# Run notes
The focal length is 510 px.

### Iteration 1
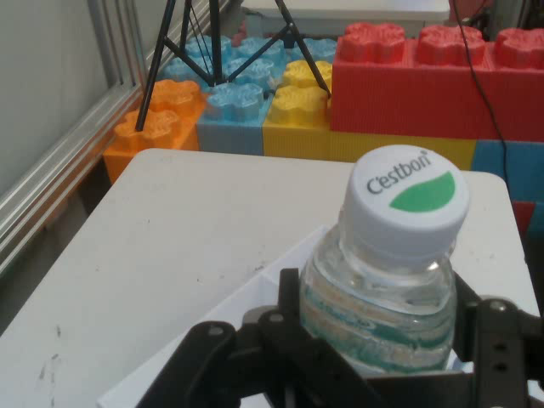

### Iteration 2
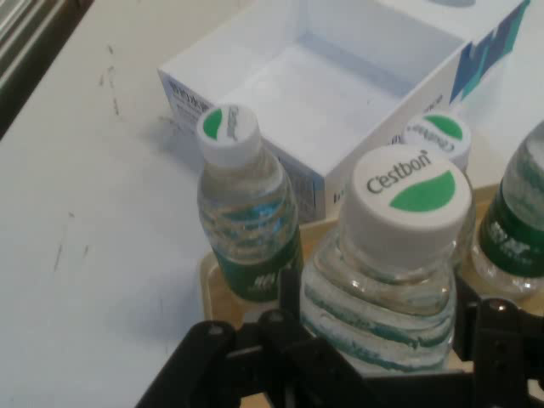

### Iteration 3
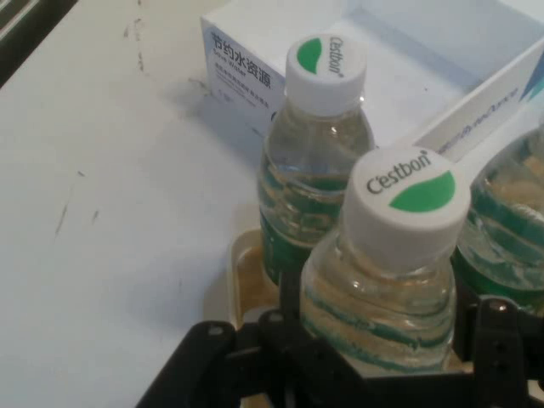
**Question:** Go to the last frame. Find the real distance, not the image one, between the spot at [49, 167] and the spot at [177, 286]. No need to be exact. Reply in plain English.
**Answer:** ~15cm

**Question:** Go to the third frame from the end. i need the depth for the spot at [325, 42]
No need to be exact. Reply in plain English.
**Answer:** It's roughly 140cm from the lens.

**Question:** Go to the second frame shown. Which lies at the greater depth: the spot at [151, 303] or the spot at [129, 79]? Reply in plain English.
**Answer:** Probably the spot at [129, 79].

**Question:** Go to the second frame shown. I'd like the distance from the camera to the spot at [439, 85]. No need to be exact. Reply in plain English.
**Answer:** Looks like 44cm.

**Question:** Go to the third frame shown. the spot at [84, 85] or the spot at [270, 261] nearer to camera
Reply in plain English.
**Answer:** Pretty sure it's the spot at [270, 261].

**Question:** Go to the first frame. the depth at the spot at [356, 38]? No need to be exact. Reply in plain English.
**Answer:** 102cm, roughly.

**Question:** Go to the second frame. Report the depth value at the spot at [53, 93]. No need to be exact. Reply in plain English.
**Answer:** The spot at [53, 93] sits about 57cm away.

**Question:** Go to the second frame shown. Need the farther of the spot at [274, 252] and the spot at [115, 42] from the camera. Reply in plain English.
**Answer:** The spot at [115, 42], it's more distant.

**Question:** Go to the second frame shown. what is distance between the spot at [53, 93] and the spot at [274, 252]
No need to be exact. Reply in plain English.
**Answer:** Just about 39cm.

